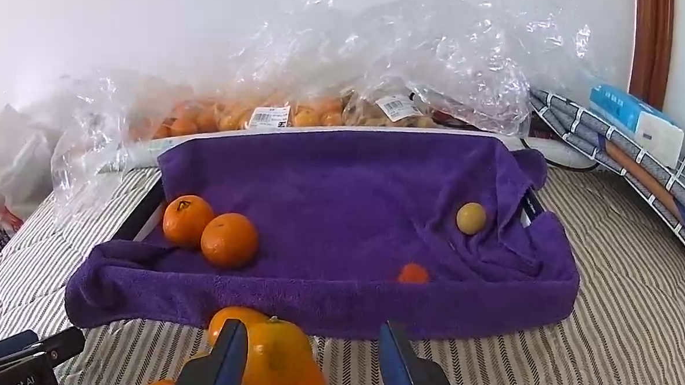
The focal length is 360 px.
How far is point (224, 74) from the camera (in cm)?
47.6
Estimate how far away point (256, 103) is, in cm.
45.2
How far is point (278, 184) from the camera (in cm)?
34.3
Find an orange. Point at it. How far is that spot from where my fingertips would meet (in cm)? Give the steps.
Where the fingertips would meet: pixel (316, 336), depth ≈ 12.9 cm
Orange: pixel (229, 239), depth ≈ 24.5 cm
Ahead = object depth − fingertip depth = 24.5 − 12.9 = 11.6 cm
Right of the fingertips ≈ -5.9 cm
Down from the fingertips ≈ -3.5 cm
Total distance = √(ahead² + right² + down²) = √(11.6² + (-5.9)² + (-3.5)²) = 13.5 cm
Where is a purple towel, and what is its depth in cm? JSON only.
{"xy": [342, 208], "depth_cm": 30.3}
